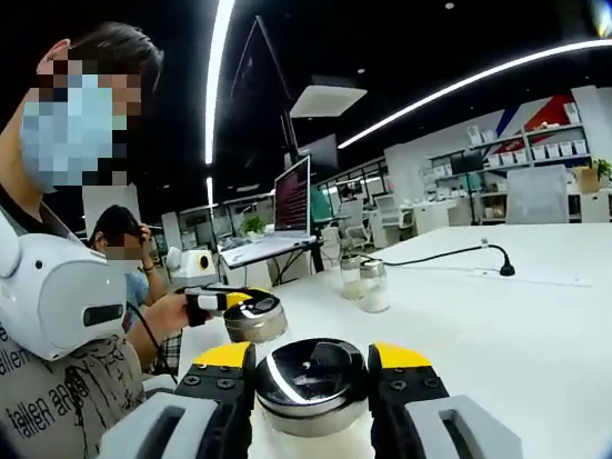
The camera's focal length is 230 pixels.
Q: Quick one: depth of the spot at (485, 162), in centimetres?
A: Roughly 372.2 centimetres from the viewpoint.
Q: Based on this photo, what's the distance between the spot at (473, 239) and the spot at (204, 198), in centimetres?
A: Roughly 531.7 centimetres.
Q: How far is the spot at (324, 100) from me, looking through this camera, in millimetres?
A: Its depth is about 3028 millimetres.
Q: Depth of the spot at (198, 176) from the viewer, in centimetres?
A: I'd estimate 502.4 centimetres.
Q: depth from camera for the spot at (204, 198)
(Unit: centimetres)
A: 504.9 centimetres from the camera.
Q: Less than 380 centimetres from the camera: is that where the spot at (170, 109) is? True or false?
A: true
